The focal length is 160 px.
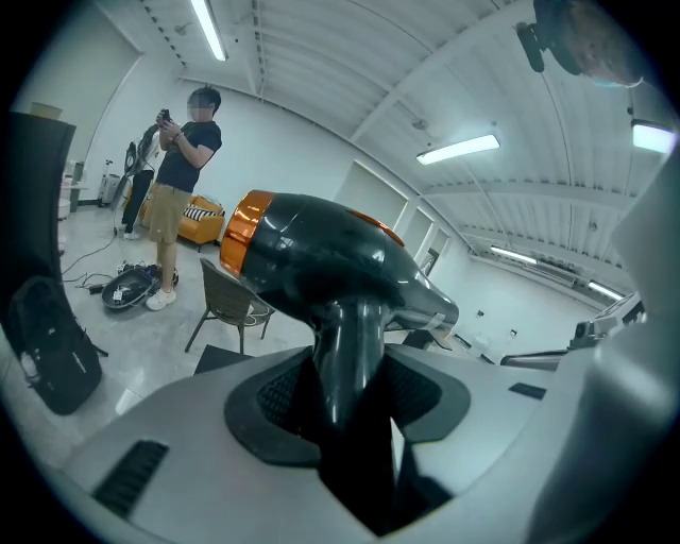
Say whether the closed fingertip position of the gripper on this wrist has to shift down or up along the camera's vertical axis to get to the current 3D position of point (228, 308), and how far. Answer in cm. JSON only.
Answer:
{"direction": "down", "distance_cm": 14.7}

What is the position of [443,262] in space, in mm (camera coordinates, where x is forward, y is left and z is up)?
(4086, -2833, 197)

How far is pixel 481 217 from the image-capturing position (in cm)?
271.0

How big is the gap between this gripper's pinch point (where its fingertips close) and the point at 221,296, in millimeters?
843

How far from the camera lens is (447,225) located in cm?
379.5

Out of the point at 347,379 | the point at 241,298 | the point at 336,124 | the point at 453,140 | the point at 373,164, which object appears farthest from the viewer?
the point at 373,164

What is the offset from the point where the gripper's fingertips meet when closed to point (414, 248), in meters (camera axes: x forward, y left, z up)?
(3.634, -1.770, 0.593)

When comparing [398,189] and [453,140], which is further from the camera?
[398,189]

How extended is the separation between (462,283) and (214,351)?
5.95m

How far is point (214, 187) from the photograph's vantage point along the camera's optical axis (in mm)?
1982

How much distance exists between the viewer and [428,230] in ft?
12.20

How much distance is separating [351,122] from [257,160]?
1608mm

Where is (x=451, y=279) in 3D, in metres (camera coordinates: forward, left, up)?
(4.400, -3.330, -0.308)

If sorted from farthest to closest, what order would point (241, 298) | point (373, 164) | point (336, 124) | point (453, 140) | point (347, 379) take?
point (373, 164) > point (336, 124) > point (453, 140) > point (241, 298) > point (347, 379)

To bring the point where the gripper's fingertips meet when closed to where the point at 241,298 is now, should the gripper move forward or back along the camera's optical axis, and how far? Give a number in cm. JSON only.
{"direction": "forward", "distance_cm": 58.1}

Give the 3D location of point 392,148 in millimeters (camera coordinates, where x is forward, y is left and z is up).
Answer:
(2280, -846, 2067)

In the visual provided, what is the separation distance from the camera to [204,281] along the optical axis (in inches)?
25.64

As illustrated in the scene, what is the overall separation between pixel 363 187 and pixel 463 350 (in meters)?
4.53

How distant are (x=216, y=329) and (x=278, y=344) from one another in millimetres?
516

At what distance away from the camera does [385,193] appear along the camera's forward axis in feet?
10.09

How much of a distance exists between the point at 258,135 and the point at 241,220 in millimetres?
3107

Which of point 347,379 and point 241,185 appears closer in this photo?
point 347,379

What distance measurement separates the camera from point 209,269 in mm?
619

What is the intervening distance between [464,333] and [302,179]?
571.5cm

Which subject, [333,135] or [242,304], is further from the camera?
[333,135]

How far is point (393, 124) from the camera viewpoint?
1.74 meters

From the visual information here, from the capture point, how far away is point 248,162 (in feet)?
6.70
